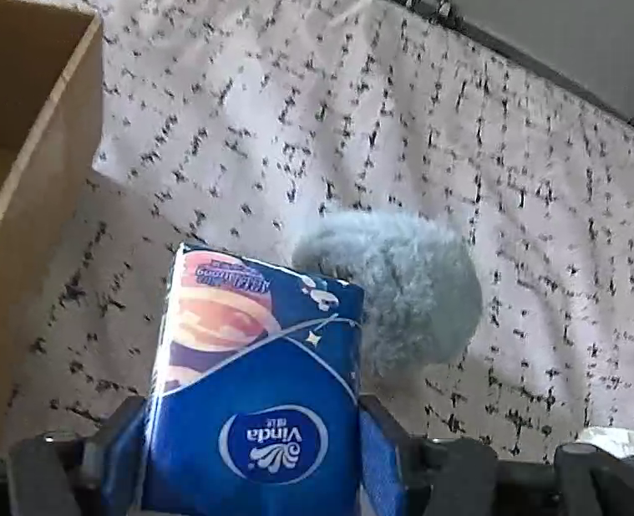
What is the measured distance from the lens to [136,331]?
0.26 metres

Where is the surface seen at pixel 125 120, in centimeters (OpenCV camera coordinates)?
(-10.9, -8.0, 34.1)

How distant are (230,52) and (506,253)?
236 millimetres

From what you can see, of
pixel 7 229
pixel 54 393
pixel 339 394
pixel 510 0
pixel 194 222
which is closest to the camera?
pixel 339 394

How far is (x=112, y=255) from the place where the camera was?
282mm

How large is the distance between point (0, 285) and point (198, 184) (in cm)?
17.1

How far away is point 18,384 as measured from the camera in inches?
9.08

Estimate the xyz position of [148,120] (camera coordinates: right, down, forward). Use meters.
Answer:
(-0.098, -0.081, 0.349)

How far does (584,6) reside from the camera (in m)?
1.34

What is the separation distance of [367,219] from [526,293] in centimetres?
17.1

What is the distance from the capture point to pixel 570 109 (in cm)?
54.2

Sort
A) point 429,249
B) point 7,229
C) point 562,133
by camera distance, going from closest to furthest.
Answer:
1. point 7,229
2. point 429,249
3. point 562,133

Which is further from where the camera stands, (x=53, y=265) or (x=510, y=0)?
(x=510, y=0)

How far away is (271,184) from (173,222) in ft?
0.24

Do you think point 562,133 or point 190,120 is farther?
point 562,133

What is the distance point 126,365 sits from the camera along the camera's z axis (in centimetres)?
25.3

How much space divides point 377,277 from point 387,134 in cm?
19.4

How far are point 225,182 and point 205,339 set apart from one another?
0.22m

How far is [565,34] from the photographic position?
4.623ft

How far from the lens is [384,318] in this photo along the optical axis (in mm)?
253

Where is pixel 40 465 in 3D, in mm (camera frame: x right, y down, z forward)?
(-42, 32, 85)

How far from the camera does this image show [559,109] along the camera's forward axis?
52.7cm
